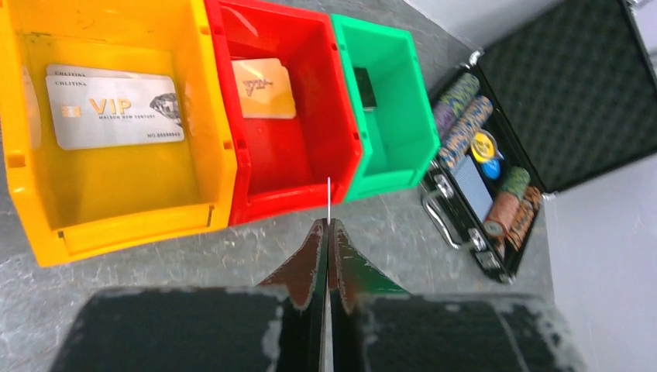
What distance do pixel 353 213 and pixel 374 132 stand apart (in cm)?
11.3

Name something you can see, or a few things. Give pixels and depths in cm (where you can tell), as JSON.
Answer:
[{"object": "orange card", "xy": [263, 87], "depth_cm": 34.0}, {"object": "red bin", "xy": [294, 194], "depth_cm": 29.9}, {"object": "yellow bin", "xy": [116, 202], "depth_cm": 25.5}, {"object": "green bin", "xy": [387, 167]}]

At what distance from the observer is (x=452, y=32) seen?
60.2cm

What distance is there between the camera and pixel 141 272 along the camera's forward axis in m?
0.26

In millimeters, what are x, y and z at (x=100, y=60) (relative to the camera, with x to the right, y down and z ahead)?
(-189, -103, 268)

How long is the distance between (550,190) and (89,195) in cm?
68.4

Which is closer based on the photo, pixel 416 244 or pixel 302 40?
pixel 302 40

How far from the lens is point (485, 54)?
54.4 cm

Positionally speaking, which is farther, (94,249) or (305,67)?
(305,67)

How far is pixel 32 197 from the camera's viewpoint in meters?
0.17

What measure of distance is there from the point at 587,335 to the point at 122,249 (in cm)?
75.9

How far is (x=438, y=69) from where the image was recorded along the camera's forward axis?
21.86 inches

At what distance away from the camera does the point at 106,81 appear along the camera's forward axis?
0.848 feet

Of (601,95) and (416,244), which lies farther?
(601,95)

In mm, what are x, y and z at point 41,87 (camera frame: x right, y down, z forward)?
(-211, -72, 239)

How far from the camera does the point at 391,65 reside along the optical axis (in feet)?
1.34

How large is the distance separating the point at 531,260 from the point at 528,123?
0.25 m

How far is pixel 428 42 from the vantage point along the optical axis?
0.56 meters
